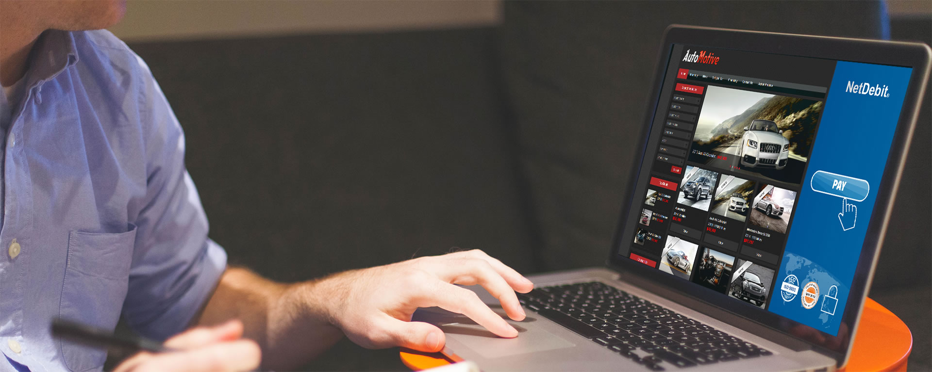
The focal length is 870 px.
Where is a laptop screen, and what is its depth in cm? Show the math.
Pixel: (765, 175)
Endpoints: (701, 290), (829, 60)
Size in the image = sqrt((829 - 701)^2 + (290 - 60)^2) = 263 px
Real size: about 22.7 cm
Distance = focal length * real size / size in the image = 870 * 22.7 / 263 = 75.1 cm
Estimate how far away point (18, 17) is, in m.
0.80
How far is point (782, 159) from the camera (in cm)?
73.7
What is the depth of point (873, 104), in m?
0.69
